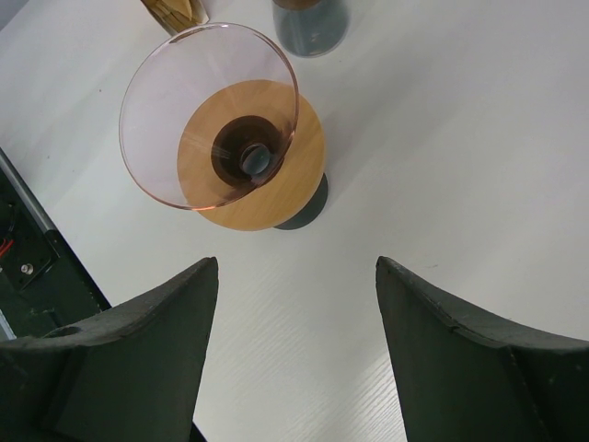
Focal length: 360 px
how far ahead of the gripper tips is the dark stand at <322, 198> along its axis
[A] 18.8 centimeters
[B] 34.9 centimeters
A
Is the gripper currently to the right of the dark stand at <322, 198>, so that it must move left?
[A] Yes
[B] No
B
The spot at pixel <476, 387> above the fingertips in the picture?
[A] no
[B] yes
A
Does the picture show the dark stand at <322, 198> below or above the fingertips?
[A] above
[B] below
A
